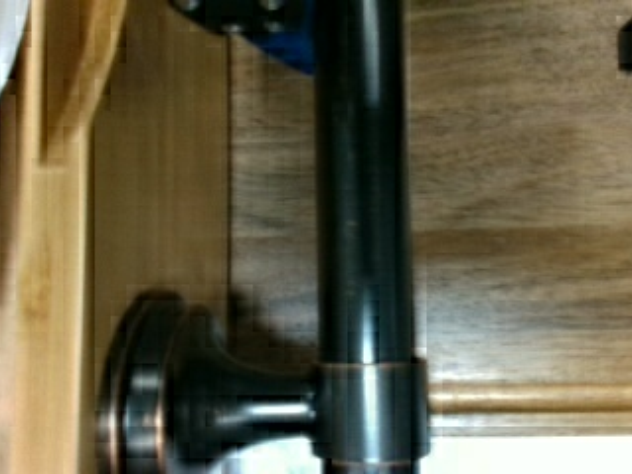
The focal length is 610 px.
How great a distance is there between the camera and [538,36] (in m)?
0.200

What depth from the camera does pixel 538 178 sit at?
0.195 m

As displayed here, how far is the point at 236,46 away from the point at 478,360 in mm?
135

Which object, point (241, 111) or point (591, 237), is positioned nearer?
point (591, 237)

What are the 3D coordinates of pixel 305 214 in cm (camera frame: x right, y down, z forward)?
(-0.4, -0.8, 20.5)

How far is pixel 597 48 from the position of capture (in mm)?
196

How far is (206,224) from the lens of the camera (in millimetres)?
184

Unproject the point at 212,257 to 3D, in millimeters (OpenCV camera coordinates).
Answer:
(-32, 6, 188)

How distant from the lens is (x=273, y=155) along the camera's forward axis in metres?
0.209

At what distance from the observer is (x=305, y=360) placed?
0.200 m

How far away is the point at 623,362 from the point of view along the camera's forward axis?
187 mm

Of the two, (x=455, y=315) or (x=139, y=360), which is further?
(x=455, y=315)

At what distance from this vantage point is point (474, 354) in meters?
0.193

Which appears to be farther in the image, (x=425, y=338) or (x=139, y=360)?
(x=425, y=338)

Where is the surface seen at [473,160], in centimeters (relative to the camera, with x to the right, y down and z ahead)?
(5.2, -2.5, 19.9)

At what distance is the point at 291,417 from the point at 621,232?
12.5cm

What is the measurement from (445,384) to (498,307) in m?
0.030

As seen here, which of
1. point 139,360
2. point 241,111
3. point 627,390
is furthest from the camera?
point 241,111

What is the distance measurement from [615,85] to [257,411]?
6.06 inches

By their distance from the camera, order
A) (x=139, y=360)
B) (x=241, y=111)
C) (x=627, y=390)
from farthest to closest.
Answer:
1. (x=241, y=111)
2. (x=627, y=390)
3. (x=139, y=360)

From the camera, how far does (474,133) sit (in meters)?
0.199

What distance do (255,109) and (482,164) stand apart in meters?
0.080
